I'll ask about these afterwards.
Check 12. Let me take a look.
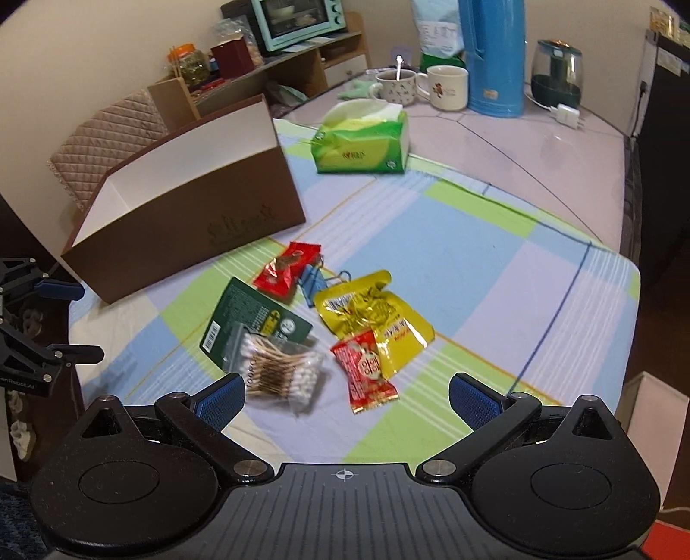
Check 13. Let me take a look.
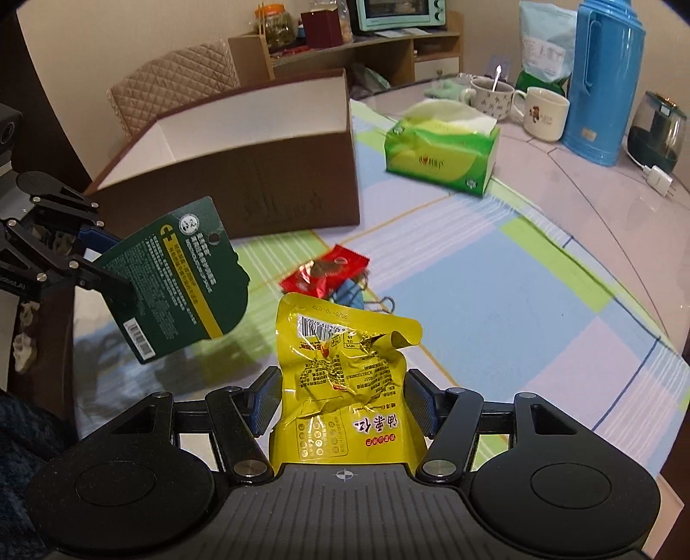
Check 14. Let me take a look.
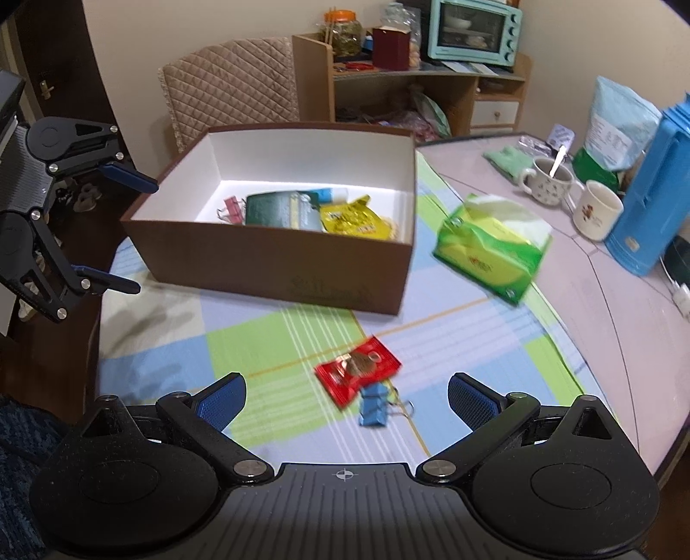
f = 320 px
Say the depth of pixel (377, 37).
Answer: Approximately 773 millimeters
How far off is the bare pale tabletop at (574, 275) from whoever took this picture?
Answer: Approximately 406 millimeters
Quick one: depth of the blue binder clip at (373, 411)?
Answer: Approximately 294 millimeters
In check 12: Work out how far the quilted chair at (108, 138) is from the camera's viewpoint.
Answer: Approximately 764 millimeters
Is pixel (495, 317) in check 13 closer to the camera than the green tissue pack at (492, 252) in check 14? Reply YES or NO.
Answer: YES
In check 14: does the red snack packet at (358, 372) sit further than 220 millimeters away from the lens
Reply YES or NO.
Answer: YES
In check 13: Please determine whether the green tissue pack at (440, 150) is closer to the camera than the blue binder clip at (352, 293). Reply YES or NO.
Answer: NO
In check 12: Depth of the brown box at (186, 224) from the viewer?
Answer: Approximately 355 millimeters
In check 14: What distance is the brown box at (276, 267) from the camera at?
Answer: Approximately 335 millimeters
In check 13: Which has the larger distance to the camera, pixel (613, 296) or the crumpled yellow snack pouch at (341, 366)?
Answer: Pixel (613, 296)
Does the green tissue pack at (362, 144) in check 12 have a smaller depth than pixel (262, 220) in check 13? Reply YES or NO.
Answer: NO
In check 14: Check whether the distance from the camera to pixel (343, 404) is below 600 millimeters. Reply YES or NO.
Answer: YES
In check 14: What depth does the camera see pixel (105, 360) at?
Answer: Approximately 332 millimeters
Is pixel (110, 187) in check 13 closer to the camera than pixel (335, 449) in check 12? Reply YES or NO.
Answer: NO
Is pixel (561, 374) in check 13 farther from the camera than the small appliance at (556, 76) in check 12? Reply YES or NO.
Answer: NO
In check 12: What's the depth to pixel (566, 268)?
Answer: Approximately 300 millimeters
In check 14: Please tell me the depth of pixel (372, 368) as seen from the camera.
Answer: Approximately 318 millimeters
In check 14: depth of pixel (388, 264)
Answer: Approximately 301 millimeters
